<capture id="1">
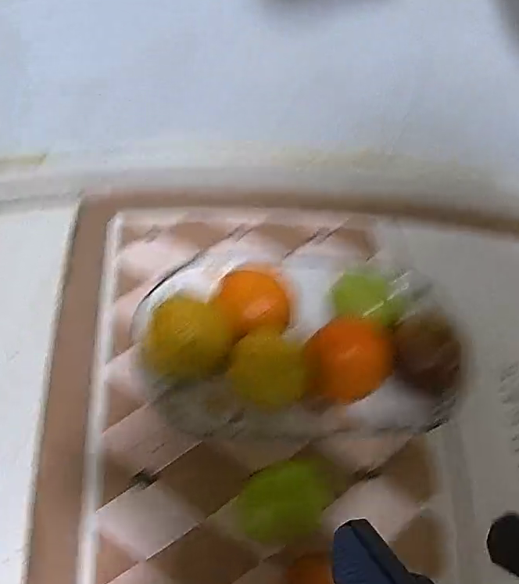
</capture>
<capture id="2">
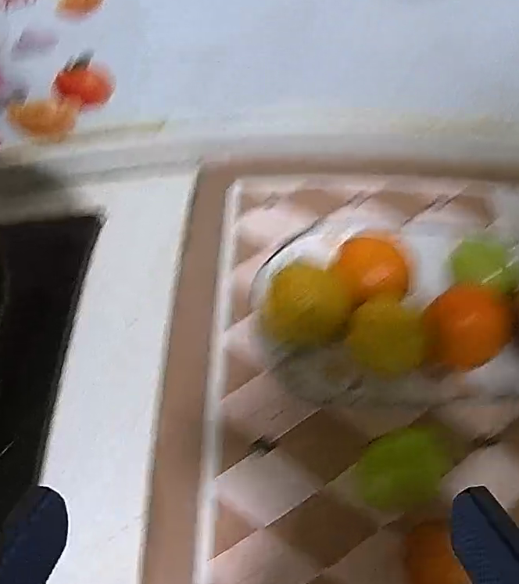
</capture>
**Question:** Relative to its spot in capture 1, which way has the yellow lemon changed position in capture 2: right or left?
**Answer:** right

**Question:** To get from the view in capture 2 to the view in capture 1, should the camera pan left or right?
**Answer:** right

